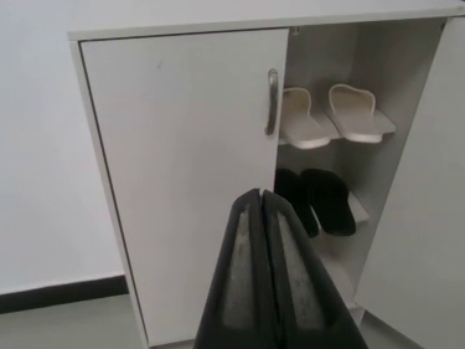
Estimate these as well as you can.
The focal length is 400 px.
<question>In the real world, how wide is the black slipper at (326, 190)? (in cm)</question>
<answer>Close to 9.1 cm.</answer>
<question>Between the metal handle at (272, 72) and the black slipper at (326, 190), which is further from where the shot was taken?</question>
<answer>The black slipper, I'd say.</answer>
